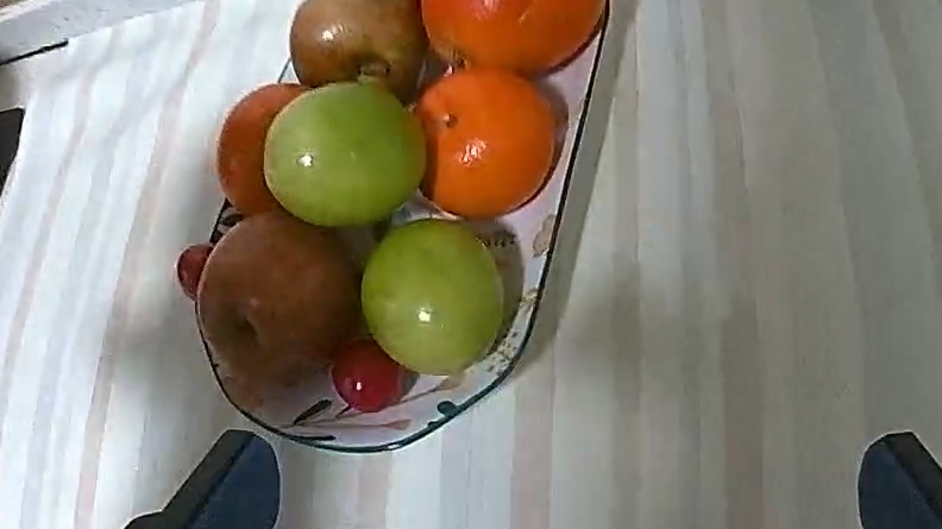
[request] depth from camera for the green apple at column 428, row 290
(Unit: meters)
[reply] 0.258 m
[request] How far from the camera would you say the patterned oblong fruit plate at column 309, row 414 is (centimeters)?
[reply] 28.0 cm
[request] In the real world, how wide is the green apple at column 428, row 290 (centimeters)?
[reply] 5.2 cm
